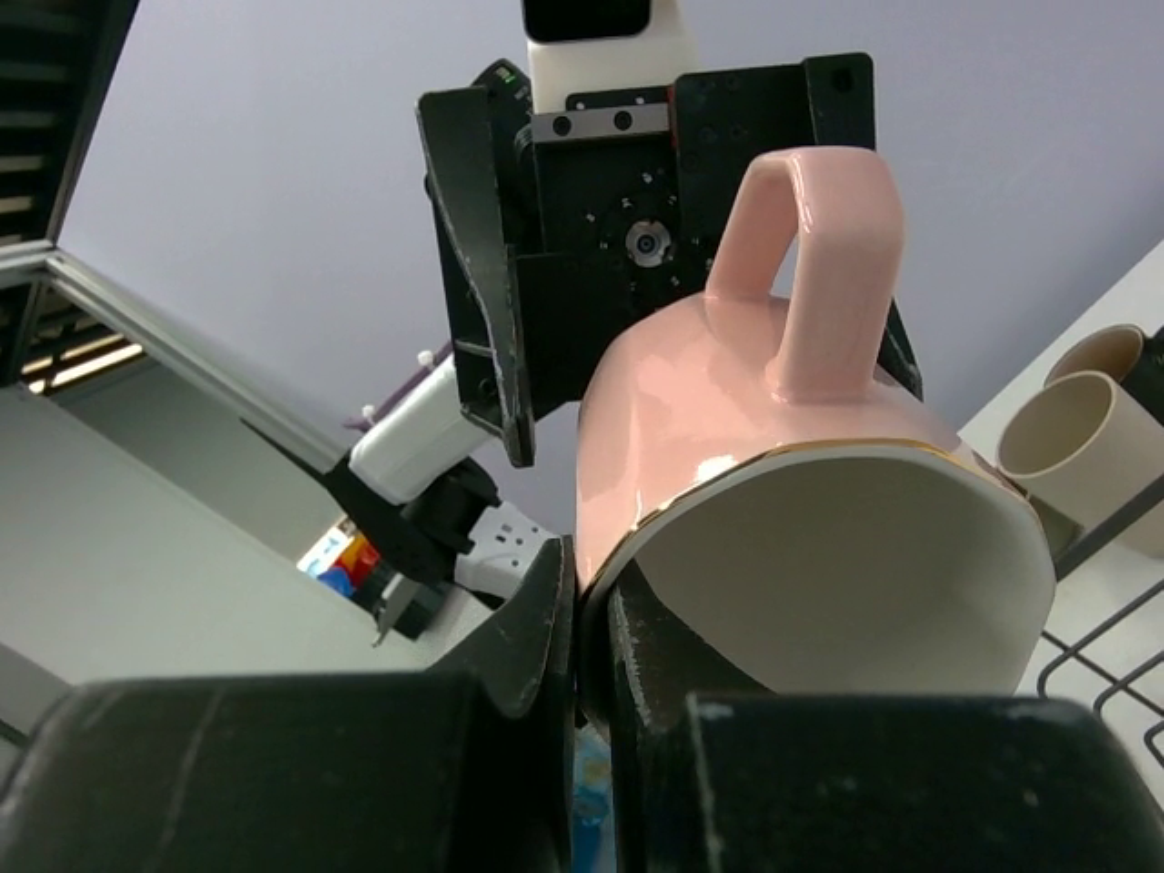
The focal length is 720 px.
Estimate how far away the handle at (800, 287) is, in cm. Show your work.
True size: about 3.9 cm
Opposite edges: (775, 392), (834, 148)
Size in the image = sqrt((834 - 775)^2 + (392 - 148)^2) = 251 px
Distance from the camera = focal length * true size / size in the image = 720 * 3.9 / 251 = 11.2 cm
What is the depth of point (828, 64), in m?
0.214
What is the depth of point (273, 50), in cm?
68.7
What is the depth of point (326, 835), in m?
0.030
